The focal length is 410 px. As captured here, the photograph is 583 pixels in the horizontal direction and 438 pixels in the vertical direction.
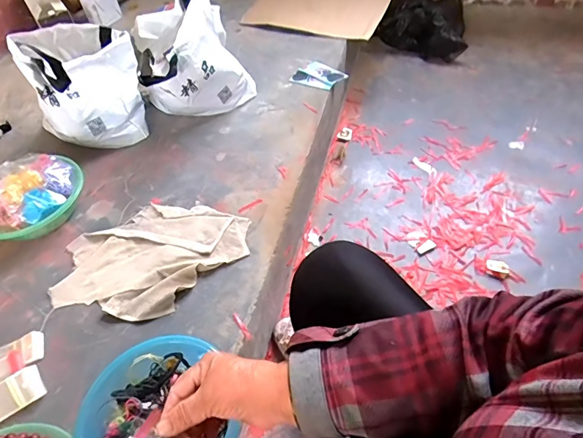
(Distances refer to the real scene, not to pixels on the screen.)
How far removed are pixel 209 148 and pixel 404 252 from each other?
22.45 inches

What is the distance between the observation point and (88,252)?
86.7cm

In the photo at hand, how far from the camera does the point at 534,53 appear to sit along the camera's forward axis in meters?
1.60

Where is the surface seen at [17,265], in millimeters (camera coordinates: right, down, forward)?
(-576, 99, 873)

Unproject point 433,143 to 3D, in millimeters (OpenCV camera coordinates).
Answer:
(459, -245, 1320)

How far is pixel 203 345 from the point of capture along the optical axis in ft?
2.10

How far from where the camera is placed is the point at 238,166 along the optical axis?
1020 mm

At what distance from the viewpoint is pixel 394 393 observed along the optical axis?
341 millimetres

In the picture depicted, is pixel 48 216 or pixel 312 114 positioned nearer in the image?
pixel 48 216

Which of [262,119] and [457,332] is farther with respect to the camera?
[262,119]

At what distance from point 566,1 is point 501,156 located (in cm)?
112.6

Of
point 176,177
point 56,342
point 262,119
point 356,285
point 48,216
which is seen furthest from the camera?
point 262,119

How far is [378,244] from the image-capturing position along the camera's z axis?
107.1 centimetres

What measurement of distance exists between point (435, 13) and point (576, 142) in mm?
777

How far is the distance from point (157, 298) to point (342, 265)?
1.458ft

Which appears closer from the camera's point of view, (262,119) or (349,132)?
(262,119)

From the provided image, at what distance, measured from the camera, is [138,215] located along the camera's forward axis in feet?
3.05

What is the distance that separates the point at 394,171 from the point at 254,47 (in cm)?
65.9

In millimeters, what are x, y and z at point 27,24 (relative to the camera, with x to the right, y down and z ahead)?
(-984, -725, 1535)

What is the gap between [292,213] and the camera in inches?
36.35

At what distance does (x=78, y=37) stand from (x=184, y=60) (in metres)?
0.38

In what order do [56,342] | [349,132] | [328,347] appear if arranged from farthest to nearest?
[349,132]
[56,342]
[328,347]

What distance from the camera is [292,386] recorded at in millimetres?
358
